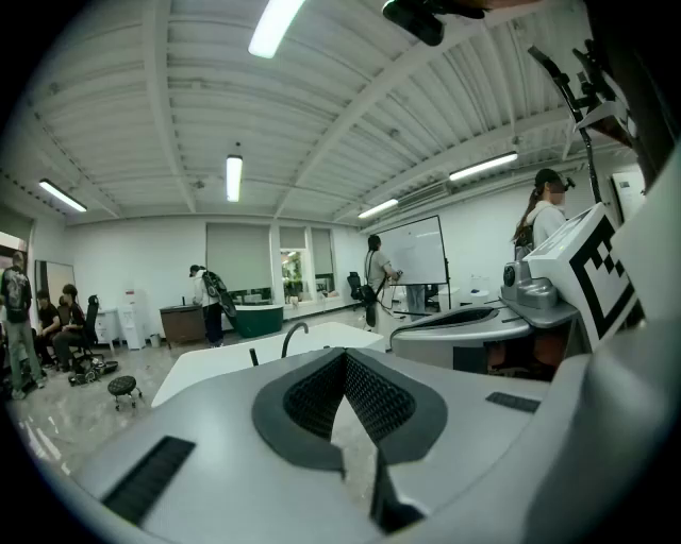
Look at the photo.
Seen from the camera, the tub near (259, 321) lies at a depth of 2.90 m.
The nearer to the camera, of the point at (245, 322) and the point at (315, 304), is the point at (245, 322).
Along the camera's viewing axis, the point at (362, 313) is 4.18 m out.
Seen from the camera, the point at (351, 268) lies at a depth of 5.19 m.
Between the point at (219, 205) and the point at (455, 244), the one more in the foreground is the point at (219, 205).
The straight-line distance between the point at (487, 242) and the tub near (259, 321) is 5.12 m.
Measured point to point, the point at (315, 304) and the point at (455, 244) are 3.95 m apart.
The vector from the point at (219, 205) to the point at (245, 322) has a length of 2.56 m.
